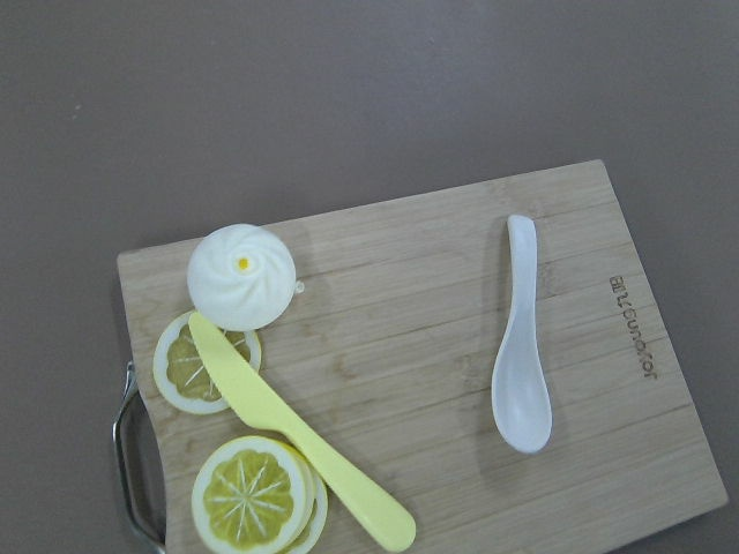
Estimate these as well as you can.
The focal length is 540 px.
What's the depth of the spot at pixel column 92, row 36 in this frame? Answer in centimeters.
~35.9 cm.
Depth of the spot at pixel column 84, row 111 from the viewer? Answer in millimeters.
~345 mm.
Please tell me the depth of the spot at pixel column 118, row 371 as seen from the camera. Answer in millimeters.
~310 mm.
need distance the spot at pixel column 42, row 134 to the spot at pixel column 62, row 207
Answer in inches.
~2.0 in.
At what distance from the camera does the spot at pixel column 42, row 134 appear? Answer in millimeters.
~337 mm.
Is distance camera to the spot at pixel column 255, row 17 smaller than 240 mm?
No.
